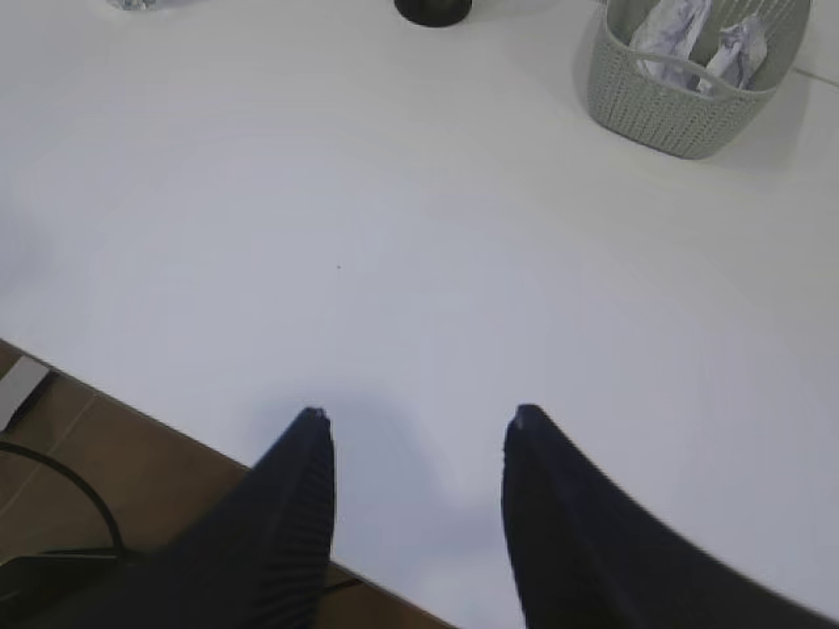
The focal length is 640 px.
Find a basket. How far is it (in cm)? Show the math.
Position in the image: (683, 123)
Edges: (589, 79), (781, 79)
Size in the image = 781 - 589 = 192 px
Physical size: about 15.6 cm
Distance from the camera = focal length * physical size / size in the image = 640 * 15.6 / 192 = 52.0 cm
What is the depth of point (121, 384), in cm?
43.4
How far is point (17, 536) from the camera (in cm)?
114.0
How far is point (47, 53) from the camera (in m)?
0.590
